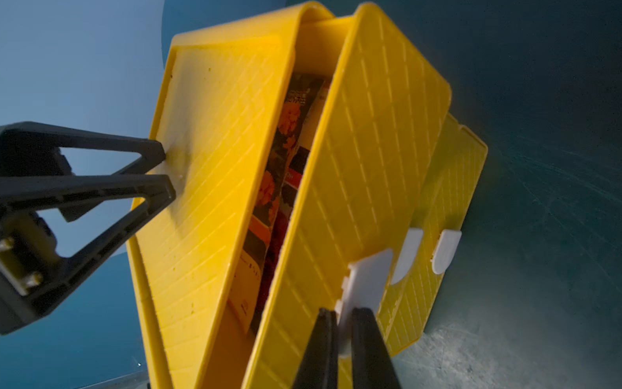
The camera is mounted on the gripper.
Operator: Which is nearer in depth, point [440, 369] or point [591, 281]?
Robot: point [591, 281]
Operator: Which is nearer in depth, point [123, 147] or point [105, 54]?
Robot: point [123, 147]
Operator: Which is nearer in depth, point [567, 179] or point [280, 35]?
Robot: point [280, 35]
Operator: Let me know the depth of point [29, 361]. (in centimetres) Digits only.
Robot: 59.8
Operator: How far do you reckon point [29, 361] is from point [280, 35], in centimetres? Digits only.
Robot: 82.6
